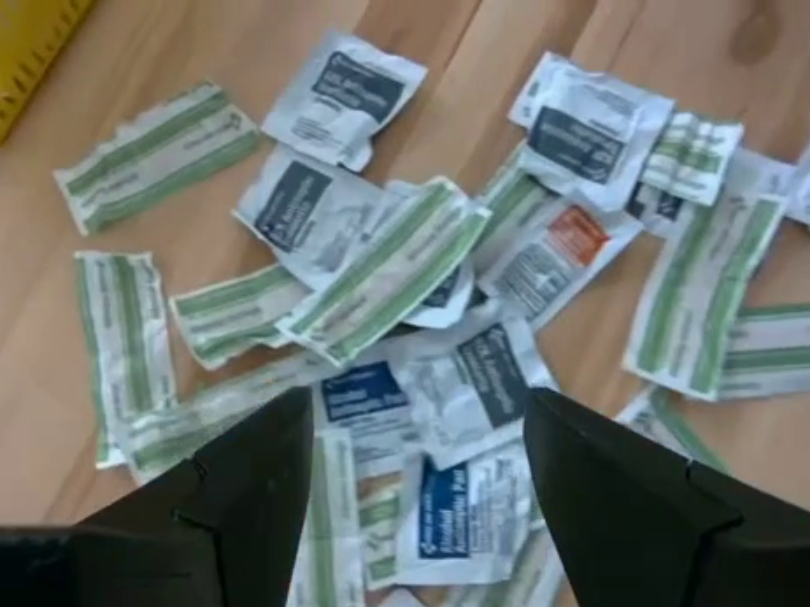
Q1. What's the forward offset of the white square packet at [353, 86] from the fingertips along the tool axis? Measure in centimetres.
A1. 16.1 cm.

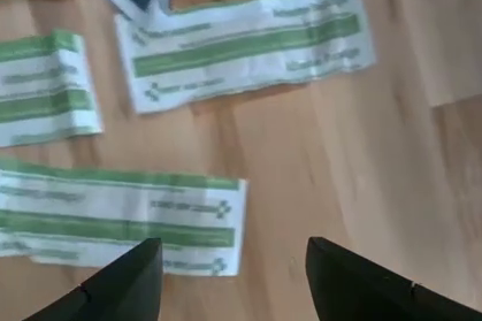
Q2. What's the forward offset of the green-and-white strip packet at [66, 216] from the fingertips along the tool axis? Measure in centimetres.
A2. 1.8 cm.

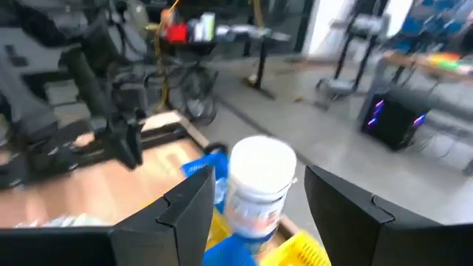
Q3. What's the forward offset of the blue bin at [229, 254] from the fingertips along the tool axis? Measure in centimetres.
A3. 22.8 cm.

